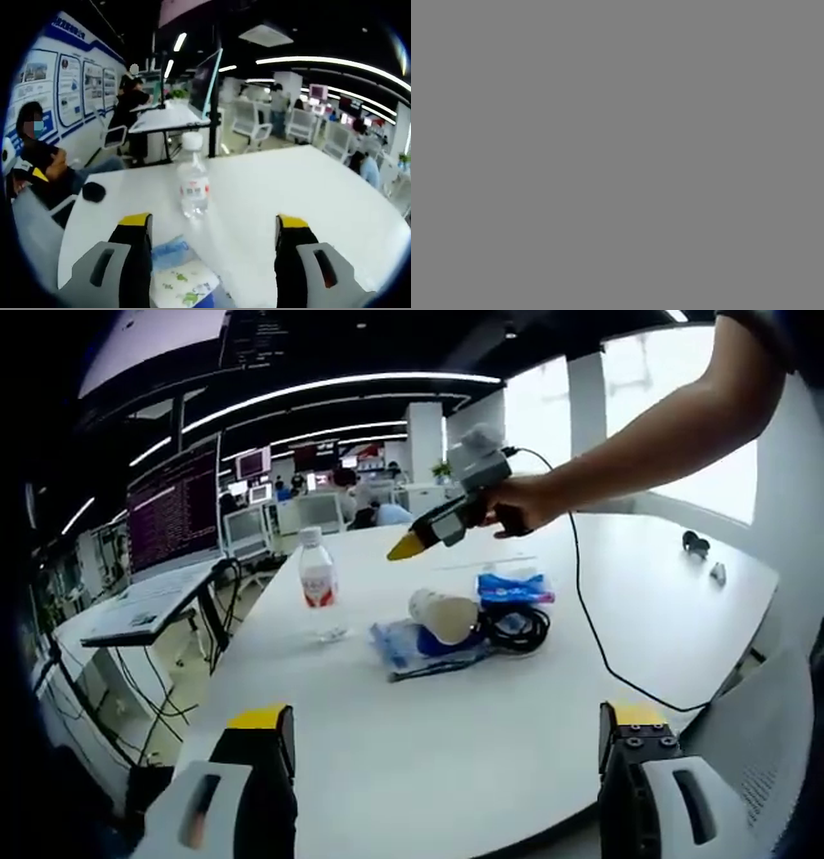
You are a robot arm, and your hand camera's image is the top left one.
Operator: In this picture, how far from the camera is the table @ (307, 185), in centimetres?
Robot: I'd estimate 37.5 cm.
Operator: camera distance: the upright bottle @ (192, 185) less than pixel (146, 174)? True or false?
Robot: True.
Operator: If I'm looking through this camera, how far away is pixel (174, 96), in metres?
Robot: Around 2.571 m.
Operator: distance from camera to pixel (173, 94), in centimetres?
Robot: It's 255.7 cm away.
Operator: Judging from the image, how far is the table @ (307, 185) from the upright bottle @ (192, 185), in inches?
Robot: 15.5 in
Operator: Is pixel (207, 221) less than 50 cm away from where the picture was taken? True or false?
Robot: True.
